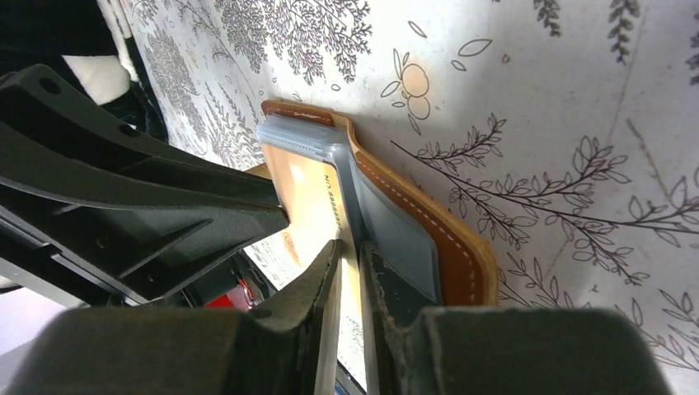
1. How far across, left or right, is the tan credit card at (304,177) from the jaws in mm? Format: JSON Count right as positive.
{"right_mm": -19}
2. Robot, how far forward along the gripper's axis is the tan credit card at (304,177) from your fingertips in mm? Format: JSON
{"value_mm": 21}
